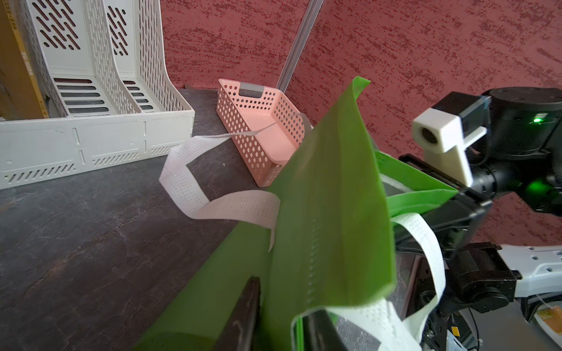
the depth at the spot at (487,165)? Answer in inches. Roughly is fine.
9
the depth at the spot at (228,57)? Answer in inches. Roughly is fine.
25
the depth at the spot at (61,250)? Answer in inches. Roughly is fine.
9
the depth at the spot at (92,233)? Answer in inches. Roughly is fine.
10
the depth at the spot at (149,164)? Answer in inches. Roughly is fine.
14
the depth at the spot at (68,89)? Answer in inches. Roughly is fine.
15
